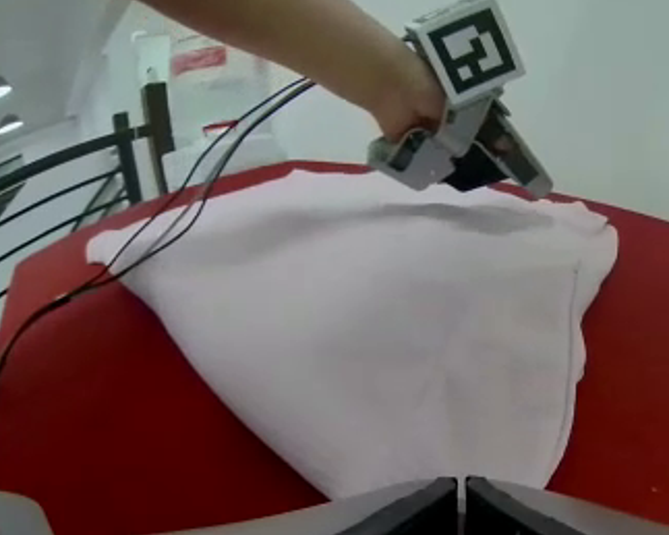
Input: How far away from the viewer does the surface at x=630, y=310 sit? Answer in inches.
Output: ~6.5 in.
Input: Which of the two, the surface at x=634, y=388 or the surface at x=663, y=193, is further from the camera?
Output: The surface at x=663, y=193.
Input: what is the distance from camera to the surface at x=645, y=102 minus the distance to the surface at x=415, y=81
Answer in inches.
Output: ~4.7 in.
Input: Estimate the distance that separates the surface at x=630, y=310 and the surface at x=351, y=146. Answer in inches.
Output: ~32.0 in.
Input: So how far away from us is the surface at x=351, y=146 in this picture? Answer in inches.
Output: ~34.3 in.
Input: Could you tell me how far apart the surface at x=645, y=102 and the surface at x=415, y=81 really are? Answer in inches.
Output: ~19.1 in.
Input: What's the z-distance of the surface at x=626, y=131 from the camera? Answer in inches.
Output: ~15.1 in.
